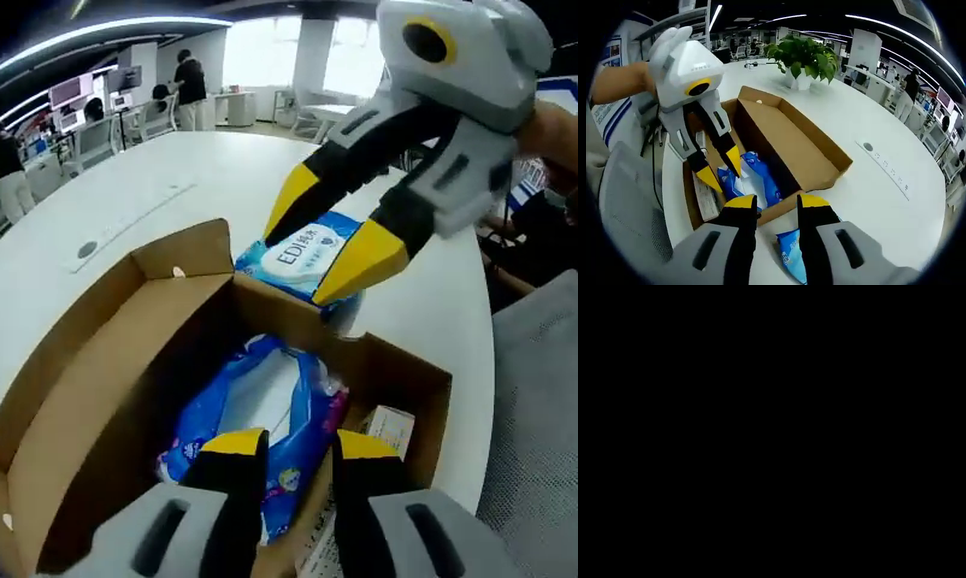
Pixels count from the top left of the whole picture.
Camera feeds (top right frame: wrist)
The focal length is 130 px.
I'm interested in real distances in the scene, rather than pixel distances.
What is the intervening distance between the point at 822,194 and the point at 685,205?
0.967 feet

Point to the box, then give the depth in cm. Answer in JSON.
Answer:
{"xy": [805, 142], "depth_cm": 29.0}

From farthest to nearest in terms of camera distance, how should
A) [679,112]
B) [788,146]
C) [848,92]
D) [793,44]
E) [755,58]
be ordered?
1. [755,58]
2. [848,92]
3. [793,44]
4. [788,146]
5. [679,112]

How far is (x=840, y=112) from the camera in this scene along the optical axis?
481mm

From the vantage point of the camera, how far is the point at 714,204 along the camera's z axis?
0.149 meters

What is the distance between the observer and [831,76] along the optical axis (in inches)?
19.12

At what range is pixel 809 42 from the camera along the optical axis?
0.396m

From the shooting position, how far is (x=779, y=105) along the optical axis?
409 millimetres

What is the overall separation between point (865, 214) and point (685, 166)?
37.3 centimetres

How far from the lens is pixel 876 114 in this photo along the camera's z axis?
0.516m

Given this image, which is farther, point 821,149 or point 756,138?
point 821,149

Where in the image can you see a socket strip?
(886, 163)

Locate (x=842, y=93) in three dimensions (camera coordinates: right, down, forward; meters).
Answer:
(0.400, -0.279, 0.647)

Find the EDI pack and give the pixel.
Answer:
[791,252]

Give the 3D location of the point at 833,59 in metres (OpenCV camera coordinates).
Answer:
(0.269, -0.383, 0.461)

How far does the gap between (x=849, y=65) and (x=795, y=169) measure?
389.9cm

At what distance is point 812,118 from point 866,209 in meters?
0.340

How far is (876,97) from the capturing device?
80.19 inches

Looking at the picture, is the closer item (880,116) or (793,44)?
(793,44)

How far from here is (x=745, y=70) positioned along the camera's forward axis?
36.56 inches

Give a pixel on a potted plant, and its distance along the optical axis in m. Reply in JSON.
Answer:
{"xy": [805, 56], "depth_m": 0.448}
